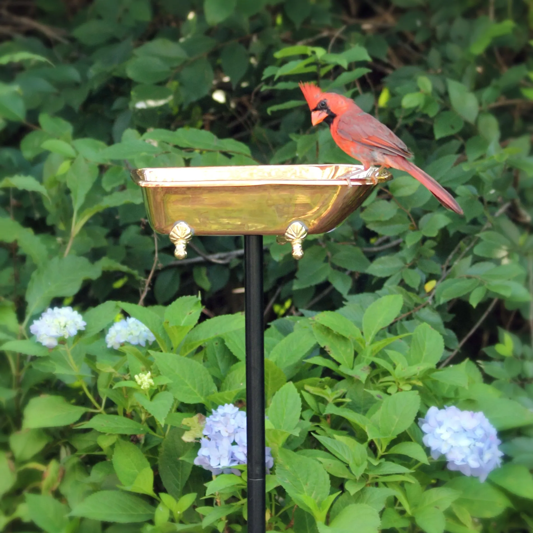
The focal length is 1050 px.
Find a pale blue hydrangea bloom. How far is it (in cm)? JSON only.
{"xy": [462, 441], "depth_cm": 118.1}
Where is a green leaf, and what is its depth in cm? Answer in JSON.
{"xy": [114, 507], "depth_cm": 119.1}
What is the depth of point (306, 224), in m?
1.09
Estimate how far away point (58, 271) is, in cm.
141.1
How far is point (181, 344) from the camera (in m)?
1.32
